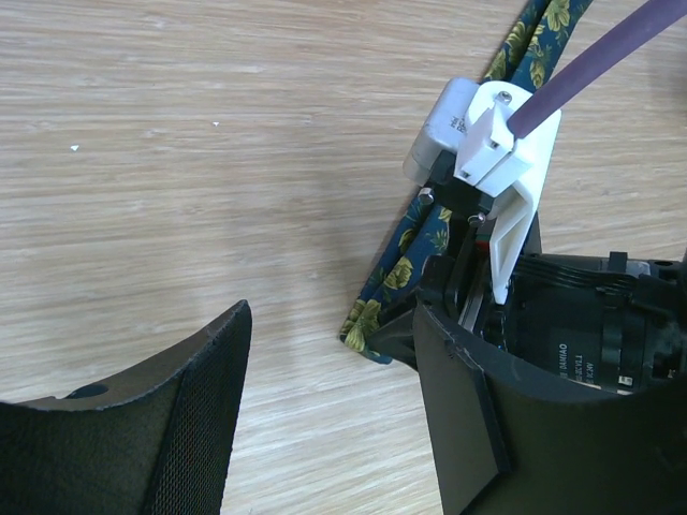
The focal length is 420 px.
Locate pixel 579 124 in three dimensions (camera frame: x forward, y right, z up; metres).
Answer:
(0.391, 0.220, 0.126)

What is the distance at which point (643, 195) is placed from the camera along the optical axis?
0.412m

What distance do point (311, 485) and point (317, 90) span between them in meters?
0.267

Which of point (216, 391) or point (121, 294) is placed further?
point (121, 294)

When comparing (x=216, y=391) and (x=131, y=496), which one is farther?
(x=216, y=391)

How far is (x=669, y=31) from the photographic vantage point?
1.501 ft

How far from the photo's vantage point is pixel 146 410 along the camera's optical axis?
0.220ft

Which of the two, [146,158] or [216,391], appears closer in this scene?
[216,391]

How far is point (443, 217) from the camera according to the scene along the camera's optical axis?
0.303 meters

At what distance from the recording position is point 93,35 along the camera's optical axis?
9.90 inches

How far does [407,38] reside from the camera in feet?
1.092

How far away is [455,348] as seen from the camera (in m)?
0.101

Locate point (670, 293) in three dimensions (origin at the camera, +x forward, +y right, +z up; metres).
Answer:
(0.155, 0.122, -0.013)

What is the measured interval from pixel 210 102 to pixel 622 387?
272 millimetres

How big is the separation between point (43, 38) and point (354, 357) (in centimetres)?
27.1

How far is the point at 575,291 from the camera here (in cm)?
17.4
